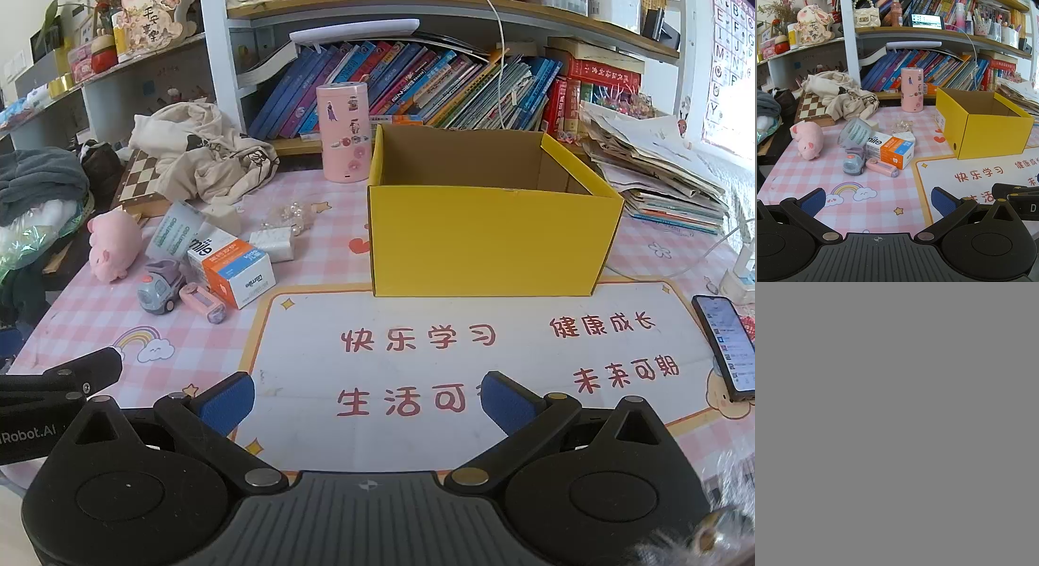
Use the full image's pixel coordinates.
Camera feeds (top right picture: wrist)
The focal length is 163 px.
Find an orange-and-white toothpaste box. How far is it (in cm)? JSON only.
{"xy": [891, 149], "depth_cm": 33.8}
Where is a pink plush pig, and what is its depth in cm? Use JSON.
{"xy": [809, 140], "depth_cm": 37.2}
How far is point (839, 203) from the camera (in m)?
0.28
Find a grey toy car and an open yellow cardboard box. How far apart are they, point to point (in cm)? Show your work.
Grey toy car: at (854, 164), depth ≈ 32.3 cm
Open yellow cardboard box: at (984, 127), depth ≈ 30.1 cm
Gap in the image plane ≈ 29.3 cm
Depth gap = 32.3 − 30.1 = 2.2 cm
Total distance = √(gap in the image plane² + depth gap²) = √(29.3² + 2.2²) = 29.4 cm
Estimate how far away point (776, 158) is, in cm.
41.8
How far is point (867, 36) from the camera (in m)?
0.59
